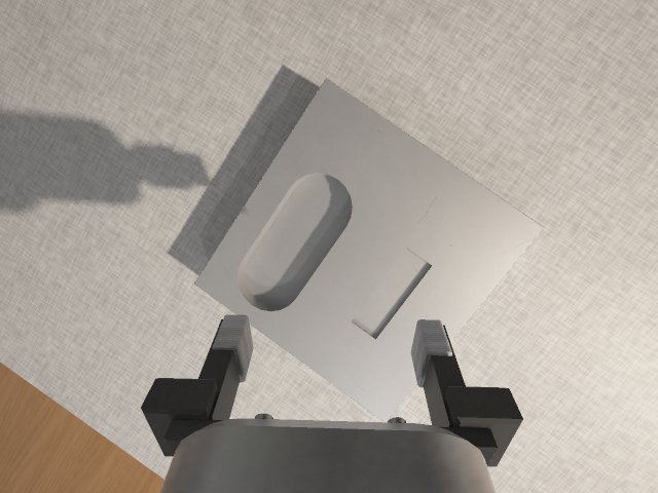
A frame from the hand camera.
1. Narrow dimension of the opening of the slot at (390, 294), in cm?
2.1
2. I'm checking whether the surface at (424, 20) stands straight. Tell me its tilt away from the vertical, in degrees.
90
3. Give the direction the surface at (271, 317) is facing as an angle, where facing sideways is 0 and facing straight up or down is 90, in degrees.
90
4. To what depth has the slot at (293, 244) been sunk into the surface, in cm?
1.5
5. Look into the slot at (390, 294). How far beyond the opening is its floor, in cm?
0.3
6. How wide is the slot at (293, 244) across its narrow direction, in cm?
4.7
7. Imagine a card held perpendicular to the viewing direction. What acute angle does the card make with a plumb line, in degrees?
81
